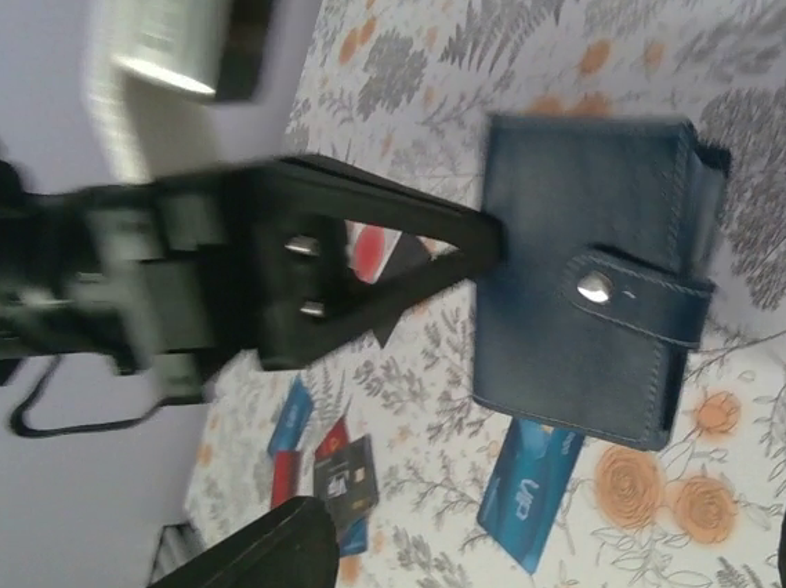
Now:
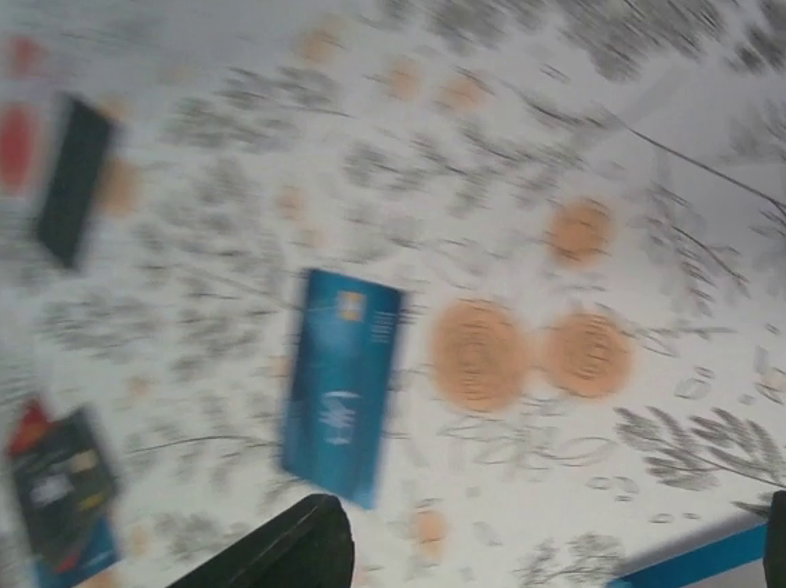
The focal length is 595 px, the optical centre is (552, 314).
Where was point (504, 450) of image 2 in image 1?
[632, 561]
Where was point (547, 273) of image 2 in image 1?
[687, 439]
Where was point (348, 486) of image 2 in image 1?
[521, 552]
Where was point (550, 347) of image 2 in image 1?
[679, 494]
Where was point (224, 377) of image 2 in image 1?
[457, 445]
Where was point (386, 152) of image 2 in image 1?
hidden
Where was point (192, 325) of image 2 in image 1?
[446, 402]
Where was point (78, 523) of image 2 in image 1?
[347, 516]
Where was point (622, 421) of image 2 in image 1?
[720, 568]
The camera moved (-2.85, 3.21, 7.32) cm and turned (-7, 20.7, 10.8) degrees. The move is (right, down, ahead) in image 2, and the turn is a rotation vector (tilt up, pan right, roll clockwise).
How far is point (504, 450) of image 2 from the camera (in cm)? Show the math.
Match in image 1: (632, 561)
Lens distortion: small
With the camera's turn undone = (632, 561) rotated by (7, -20.7, -10.8) degrees = (454, 482)
Parallax in x = 454 − 504 = -50 px
Pixels from centre = 454 − 552 = -98 px
Depth = (focal length × move right − pixels from centre × move ahead) ÷ parallax = (595 × (-2.85) − (-98) × 7.32) ÷ (-50) = (-1695.75 − (-717.36)) ÷ (-50) = -978.39 ÷ (-50) = 19.6 cm
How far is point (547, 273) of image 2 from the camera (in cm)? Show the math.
Match in image 1: (687, 439)
Lens distortion: small
With the camera's turn undone = (687, 439) rotated by (7, -20.7, -10.8) degrees = (483, 356)
Parallax in y = 356 − 273 = 83 px
Pixels from centre = 356 − 314 = 42 px
Depth = (focal length × move down − pixels from centre × move ahead) ÷ parallax = (595 × 3.21 − 42 × 7.32) ÷ 83 = (1909.95 − 307.44) ÷ 83 = 1602.51 ÷ 83 = 19.3 cm
